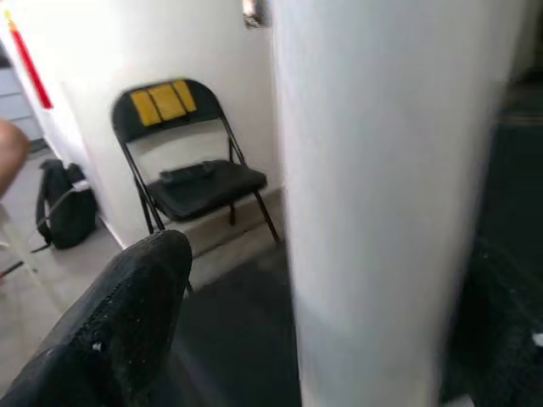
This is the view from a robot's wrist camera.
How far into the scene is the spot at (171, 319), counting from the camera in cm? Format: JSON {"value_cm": 7.9}
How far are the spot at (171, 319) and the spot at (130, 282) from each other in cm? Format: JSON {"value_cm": 1.6}
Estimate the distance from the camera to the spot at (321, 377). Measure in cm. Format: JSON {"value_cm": 6.9}
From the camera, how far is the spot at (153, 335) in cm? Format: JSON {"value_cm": 7.1}
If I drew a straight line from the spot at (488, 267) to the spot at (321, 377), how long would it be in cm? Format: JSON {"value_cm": 3.8}
